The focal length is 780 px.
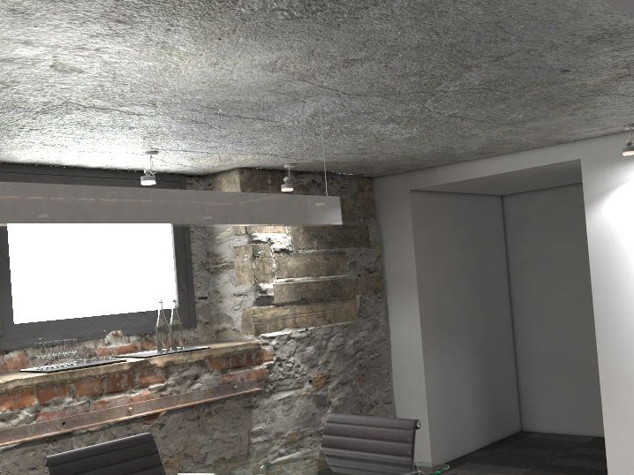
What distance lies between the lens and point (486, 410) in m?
6.20

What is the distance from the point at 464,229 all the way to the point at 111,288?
291cm

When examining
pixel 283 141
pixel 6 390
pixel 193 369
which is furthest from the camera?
pixel 193 369

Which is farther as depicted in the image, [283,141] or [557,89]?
[283,141]

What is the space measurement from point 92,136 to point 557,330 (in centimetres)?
425

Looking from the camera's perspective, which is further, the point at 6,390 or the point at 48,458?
the point at 6,390

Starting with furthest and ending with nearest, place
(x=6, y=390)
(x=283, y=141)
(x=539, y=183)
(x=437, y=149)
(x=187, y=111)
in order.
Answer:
(x=539, y=183)
(x=437, y=149)
(x=283, y=141)
(x=6, y=390)
(x=187, y=111)

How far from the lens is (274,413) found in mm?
4848

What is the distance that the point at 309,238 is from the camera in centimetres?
525

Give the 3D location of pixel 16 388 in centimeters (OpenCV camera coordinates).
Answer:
(-139, 70, 363)

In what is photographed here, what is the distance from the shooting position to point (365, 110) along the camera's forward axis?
3.51 metres

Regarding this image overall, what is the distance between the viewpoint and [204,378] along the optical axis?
14.6ft

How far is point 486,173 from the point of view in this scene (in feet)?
17.3

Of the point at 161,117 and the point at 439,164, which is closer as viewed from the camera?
the point at 161,117

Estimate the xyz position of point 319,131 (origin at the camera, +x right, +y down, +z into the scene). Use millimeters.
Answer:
(11, -527, 3932)

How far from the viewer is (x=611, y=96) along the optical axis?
3605mm

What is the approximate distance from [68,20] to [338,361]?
3.62m

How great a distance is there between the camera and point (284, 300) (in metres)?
5.01

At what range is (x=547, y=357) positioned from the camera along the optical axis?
21.1 ft

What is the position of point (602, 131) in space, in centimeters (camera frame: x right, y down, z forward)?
(167, -62, 457)

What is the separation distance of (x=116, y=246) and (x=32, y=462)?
4.51 feet

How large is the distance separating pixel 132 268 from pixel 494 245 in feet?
10.5

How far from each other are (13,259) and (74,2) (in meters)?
2.46
